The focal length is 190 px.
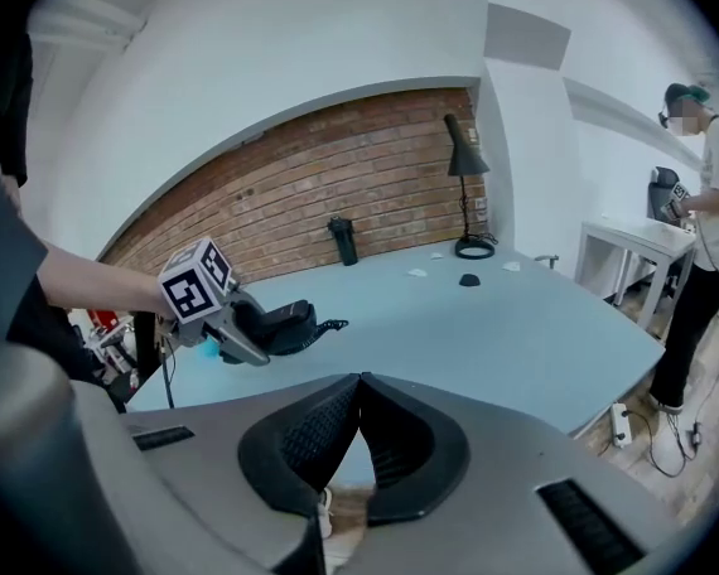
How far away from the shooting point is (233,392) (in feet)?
1.010

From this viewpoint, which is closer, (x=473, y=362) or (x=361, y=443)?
(x=361, y=443)

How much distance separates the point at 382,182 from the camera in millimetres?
713

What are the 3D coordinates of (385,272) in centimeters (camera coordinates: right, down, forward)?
(8.7, -4.9, 63.9)

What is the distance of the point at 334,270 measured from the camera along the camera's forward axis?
0.785 m

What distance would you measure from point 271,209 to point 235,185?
8.99 inches

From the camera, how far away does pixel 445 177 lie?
2.234 feet

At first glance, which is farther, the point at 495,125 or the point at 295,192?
the point at 295,192

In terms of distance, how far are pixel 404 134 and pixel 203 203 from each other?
101.5 cm

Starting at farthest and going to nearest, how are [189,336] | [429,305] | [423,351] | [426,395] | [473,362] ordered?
[429,305]
[423,351]
[473,362]
[189,336]
[426,395]

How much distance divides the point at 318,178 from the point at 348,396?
82.6 centimetres

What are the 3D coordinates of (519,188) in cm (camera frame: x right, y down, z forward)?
(56.9, -34.9, 51.0)

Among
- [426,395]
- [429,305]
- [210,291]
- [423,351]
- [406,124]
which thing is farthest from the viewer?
[406,124]

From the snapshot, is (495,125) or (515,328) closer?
(515,328)

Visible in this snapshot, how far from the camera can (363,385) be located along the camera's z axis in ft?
0.321

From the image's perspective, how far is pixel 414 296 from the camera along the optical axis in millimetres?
465

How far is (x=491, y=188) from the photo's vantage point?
63.4 cm

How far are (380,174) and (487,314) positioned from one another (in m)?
0.652

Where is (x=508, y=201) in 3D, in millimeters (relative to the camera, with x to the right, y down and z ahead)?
(550, -314, 555)

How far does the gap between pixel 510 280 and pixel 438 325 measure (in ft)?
0.821

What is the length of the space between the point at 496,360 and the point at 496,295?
189 millimetres

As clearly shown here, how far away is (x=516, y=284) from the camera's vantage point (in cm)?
38.6

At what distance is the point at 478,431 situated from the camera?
0.161ft
